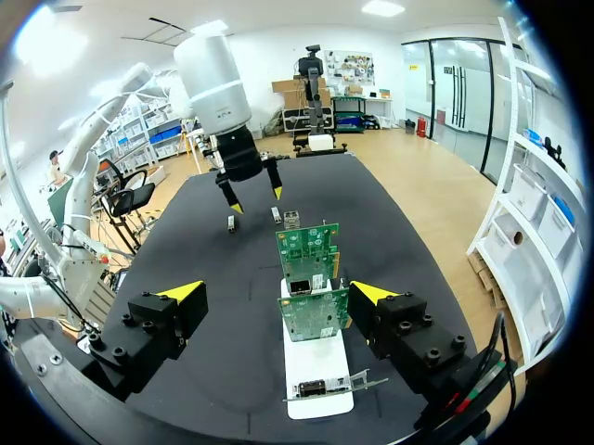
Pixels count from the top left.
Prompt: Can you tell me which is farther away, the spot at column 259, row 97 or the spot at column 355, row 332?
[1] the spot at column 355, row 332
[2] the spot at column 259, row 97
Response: 2

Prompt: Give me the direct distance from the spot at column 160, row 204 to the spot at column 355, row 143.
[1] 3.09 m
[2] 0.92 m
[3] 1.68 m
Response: 1

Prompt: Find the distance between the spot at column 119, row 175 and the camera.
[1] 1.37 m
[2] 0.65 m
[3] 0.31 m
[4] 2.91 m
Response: 1

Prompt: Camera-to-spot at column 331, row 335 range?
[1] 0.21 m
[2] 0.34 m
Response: 1

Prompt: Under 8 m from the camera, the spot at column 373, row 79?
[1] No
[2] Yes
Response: 2

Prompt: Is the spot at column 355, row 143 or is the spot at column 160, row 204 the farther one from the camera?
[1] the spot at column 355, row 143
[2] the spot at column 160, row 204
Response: 1

